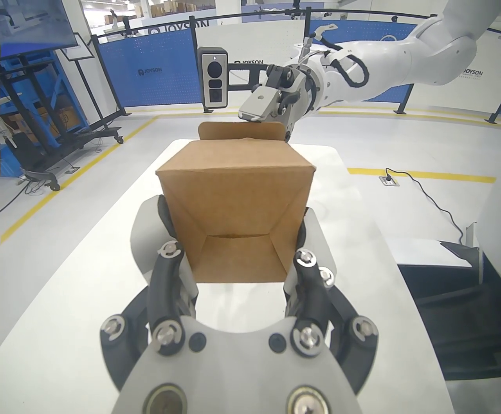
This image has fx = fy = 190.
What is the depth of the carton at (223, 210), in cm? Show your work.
Actual size: about 7.7 cm
Opposite edges: (170, 211), (304, 209)
Apparent size = sqrt((304 - 170)^2 + (211 - 209)^2) = 134 px
Distance = focal length * actual size / apparent size = 190 * 7.7 / 134 = 10.9 cm
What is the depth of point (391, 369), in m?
0.20
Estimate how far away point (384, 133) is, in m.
2.09
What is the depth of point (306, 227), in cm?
10.7
